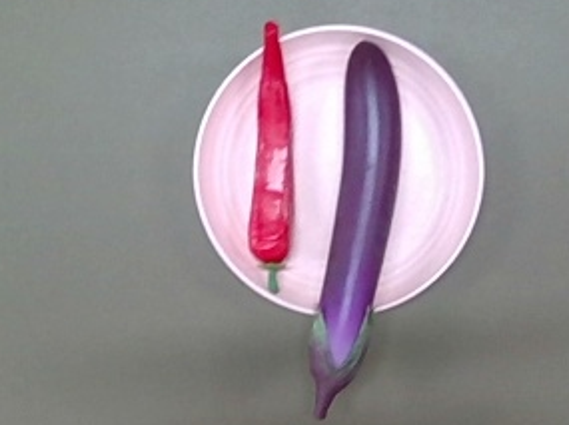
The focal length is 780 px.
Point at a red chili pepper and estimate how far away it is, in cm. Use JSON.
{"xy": [274, 166], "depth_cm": 52.2}
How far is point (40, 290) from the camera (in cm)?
56.2
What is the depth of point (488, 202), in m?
0.555
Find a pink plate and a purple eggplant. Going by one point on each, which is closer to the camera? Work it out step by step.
Pink plate: at (442, 158), depth ~ 54.1 cm
Purple eggplant: at (372, 98), depth ~ 48.2 cm
Comparison: 48.2 < 54.1
Answer: purple eggplant
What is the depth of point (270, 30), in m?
0.497
